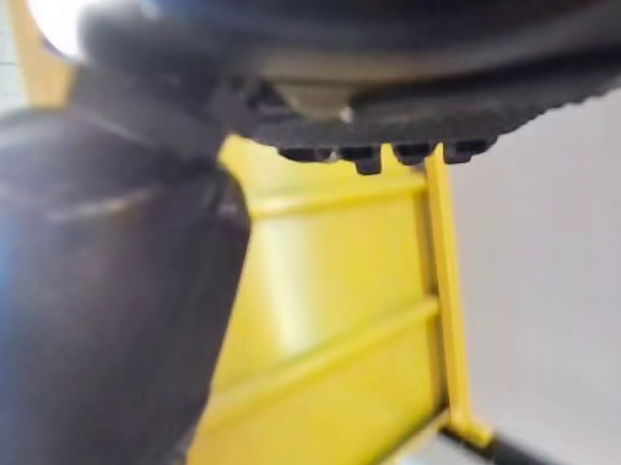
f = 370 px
How far does the camera sit from pixel (x=177, y=166)? Answer in a sentence.
Relative to the camera, pixel (x=177, y=166) sits at a depth of 5.5 cm.
Pixel (x=525, y=93) — depth? Tell me briefly.
The z-distance from the camera to pixel (x=525, y=93) is 4.7 cm.
Please tell me the depth of pixel (x=208, y=380) as seen from the camera. Tell me briefly.
The image puts pixel (x=208, y=380) at a depth of 7.2 cm.
Is pixel (x=458, y=26) at a shallower depth than pixel (x=184, y=399)? (yes/no)
yes
